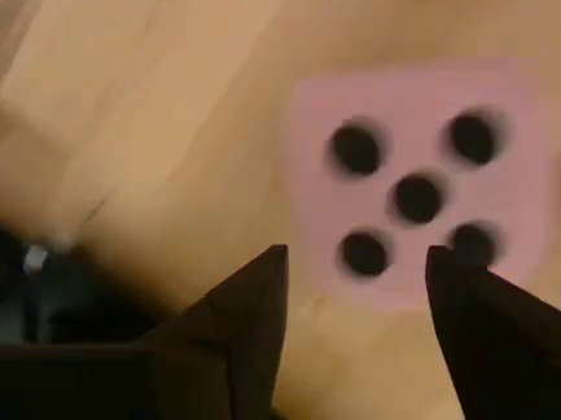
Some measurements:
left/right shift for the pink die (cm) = right 3.9
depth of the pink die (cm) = 20.1
